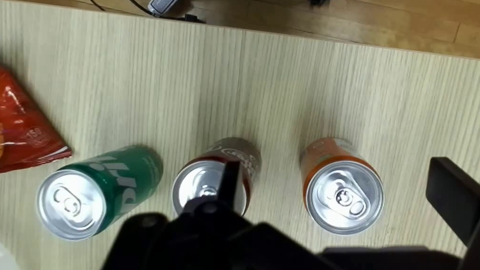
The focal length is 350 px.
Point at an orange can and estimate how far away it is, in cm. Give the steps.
Pixel: (343, 193)
Endpoints: (303, 189), (381, 181)
Span in pixels = sqrt((381 - 303)^2 + (189 - 181)^2) = 78 px
True span: about 5.4 cm
Distance = focal length * true span / span in pixels = 350 * 5.4 / 78 = 24.2 cm
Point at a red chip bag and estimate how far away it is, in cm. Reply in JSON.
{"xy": [13, 141], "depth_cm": 32.5}
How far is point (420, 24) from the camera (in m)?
1.017
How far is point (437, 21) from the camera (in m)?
1.013
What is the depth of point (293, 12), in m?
1.030
